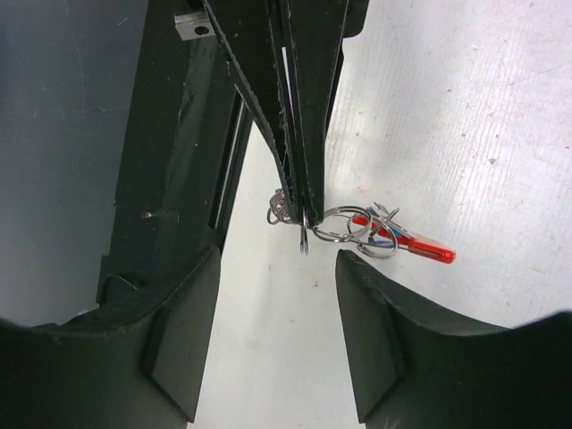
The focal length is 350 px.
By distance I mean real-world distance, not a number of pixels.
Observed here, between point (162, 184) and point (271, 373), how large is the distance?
240 mm

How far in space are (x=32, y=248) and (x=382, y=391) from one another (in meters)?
0.550

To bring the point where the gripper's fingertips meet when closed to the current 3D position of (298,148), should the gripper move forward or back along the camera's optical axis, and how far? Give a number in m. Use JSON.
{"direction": "back", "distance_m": 0.034}

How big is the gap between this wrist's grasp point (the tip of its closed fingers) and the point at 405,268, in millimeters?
206

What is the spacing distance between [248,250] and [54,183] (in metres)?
0.291

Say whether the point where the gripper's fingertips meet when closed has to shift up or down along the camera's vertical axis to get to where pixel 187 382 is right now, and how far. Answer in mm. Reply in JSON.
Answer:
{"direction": "down", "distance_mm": 31}

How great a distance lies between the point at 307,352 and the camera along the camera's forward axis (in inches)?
14.03

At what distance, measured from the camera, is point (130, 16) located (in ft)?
1.319

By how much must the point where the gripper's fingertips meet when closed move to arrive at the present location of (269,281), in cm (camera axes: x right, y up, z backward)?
(-1.2, -5.3, -21.7)

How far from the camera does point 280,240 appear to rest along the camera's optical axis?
359 millimetres

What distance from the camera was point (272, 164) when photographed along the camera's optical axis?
0.356 metres

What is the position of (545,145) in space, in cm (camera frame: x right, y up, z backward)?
(20.7, 5.4, -27.6)

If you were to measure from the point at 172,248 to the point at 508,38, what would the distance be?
0.377 metres

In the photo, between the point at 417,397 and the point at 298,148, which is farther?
the point at 298,148

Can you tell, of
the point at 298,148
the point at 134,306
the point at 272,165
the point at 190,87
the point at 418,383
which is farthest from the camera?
the point at 190,87

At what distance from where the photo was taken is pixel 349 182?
1.084 ft

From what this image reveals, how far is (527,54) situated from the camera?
0.904 ft

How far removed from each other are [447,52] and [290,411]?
14.81 inches

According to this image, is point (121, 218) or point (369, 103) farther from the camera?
point (121, 218)

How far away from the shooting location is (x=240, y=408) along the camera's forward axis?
0.388 metres

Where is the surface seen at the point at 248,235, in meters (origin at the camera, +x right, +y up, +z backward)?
(-0.038, -0.023, -0.371)

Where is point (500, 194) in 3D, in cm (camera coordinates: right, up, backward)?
(17.9, 1.6, -28.9)

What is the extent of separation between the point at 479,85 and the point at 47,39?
50.8 centimetres

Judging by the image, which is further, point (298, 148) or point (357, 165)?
point (357, 165)

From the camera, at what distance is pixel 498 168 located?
0.288 m

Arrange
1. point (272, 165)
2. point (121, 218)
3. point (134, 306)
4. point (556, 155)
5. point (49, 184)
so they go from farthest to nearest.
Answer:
point (49, 184) > point (121, 218) > point (272, 165) > point (556, 155) > point (134, 306)

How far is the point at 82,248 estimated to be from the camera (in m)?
0.452
